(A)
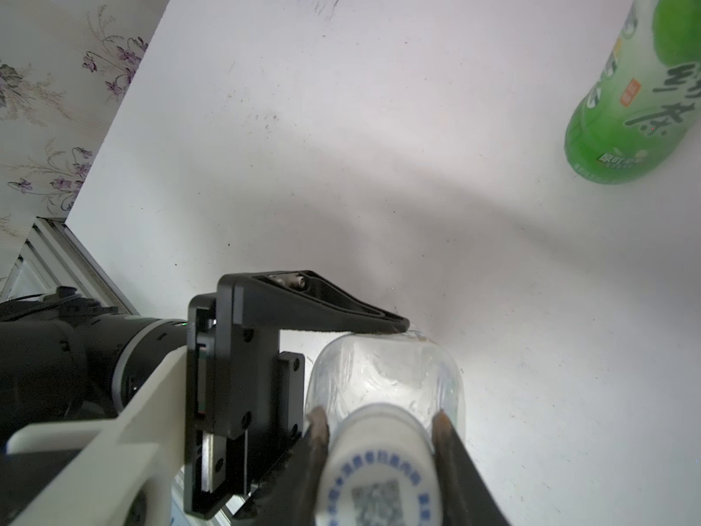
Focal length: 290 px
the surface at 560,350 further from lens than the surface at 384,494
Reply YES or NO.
YES.
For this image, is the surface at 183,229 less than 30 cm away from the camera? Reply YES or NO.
NO.
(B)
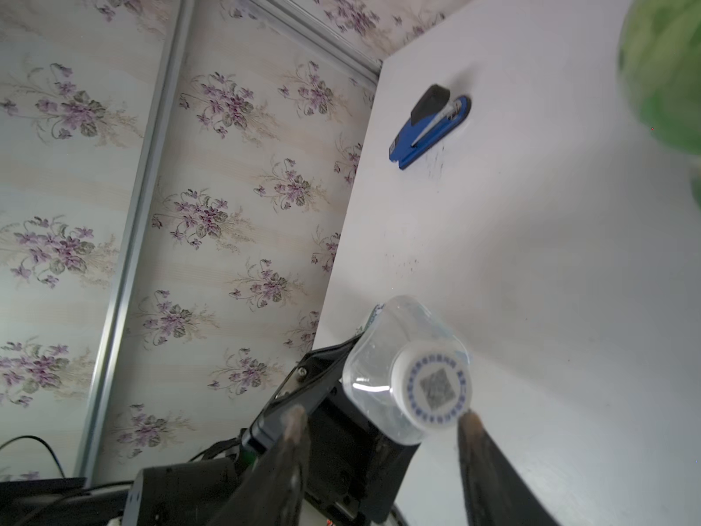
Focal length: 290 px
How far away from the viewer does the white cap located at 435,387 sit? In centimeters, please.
11 cm.
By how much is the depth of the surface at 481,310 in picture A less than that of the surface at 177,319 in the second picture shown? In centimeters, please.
44 cm.
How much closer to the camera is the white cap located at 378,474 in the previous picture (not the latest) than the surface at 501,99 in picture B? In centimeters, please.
29 cm.
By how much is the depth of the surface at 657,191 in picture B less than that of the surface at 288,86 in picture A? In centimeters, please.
15 cm.
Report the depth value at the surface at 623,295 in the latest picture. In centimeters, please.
22 cm.
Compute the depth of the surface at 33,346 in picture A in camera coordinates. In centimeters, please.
14 cm.
